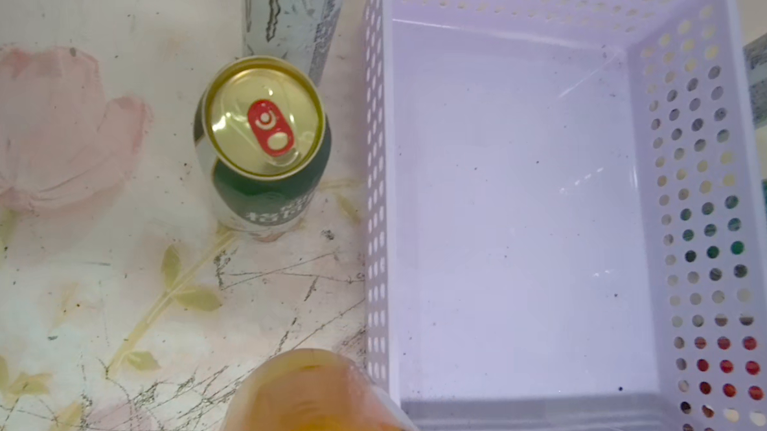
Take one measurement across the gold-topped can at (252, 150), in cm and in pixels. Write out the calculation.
True span ≈ 5.9 cm
Edge pixels: (201, 165), (329, 128)
Span in pixels = sqrt((329 - 201)^2 + (165 - 128)^2) = 133 px
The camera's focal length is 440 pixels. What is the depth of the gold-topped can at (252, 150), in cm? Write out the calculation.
Depth = focal length * true span / span in pixels = 440 * 5.9 / 133 = 19.5 cm
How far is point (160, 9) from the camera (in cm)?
31.1
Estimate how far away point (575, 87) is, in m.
0.366
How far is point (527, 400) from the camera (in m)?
0.320
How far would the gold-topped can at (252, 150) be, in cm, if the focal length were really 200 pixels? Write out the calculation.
Depth = focal length * true span / span in pixels = 200 * 5.9 / 133 = 8.9 cm
